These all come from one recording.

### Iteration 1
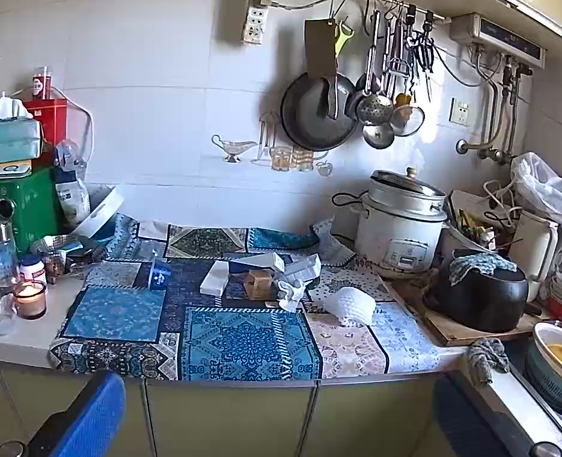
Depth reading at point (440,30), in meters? 0.992

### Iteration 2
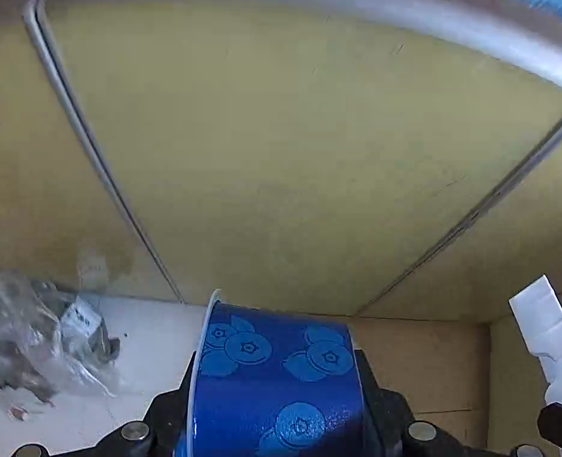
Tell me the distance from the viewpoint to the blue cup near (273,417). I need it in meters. 0.080
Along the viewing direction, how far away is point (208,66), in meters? 0.197
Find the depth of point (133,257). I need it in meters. 0.489
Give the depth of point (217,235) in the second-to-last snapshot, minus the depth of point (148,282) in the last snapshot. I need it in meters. 0.472

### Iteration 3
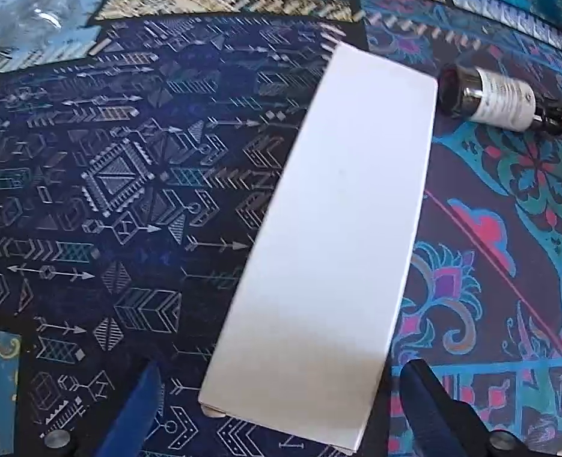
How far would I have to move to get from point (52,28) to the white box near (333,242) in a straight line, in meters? 0.222
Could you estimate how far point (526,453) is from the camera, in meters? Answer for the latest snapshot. 0.058
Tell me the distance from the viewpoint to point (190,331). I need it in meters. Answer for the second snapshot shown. 0.744
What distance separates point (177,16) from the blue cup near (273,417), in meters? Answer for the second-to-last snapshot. 0.184
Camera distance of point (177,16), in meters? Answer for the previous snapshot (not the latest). 0.164
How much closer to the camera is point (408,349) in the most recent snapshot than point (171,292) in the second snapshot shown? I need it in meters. 0.549
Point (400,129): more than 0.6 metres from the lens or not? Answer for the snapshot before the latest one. no
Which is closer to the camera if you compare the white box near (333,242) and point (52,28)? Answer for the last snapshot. white box near (333,242)
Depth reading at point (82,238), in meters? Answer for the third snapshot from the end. 0.849
